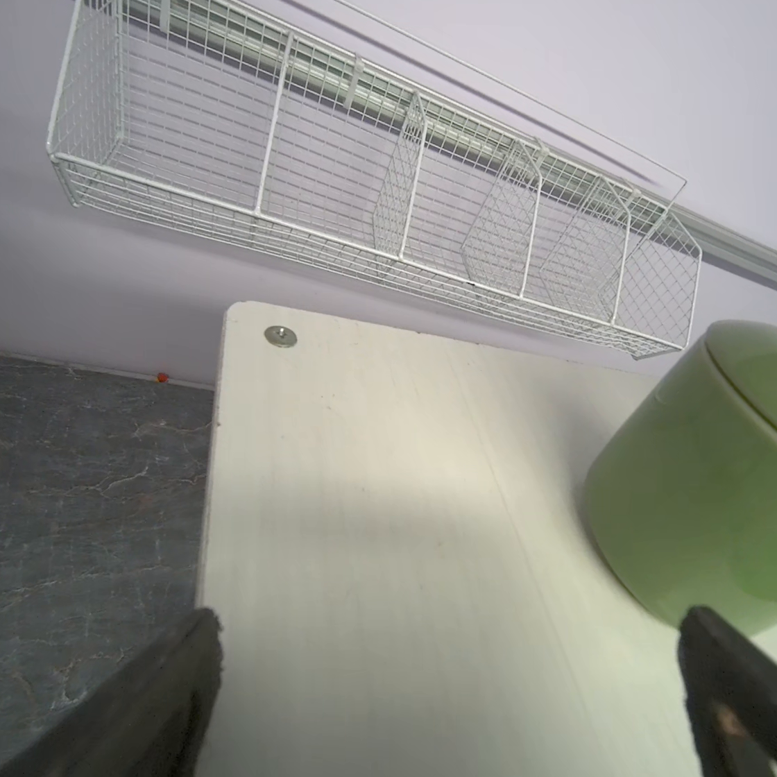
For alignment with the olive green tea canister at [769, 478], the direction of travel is right.
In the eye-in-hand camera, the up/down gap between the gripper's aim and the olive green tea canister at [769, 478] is 0.007 m up.
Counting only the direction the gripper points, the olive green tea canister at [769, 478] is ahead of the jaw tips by 0.038 m.
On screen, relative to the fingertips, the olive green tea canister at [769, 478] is higher.
